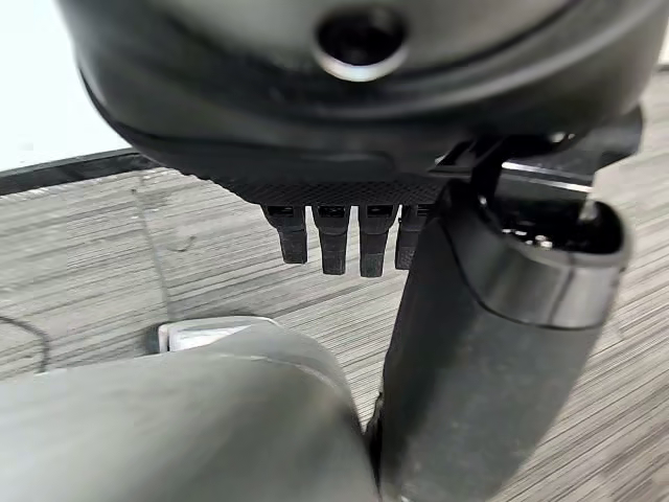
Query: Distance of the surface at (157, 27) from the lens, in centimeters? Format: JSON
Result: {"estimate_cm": 4.2}
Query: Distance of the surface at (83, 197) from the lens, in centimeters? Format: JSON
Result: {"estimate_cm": 53.6}
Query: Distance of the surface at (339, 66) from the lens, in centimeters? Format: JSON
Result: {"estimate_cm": 4.6}
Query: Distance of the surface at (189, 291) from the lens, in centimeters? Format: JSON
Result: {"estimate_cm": 55.1}
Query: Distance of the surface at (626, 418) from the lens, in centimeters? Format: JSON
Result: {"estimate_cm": 72.8}
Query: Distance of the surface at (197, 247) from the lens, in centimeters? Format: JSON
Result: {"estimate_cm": 56.8}
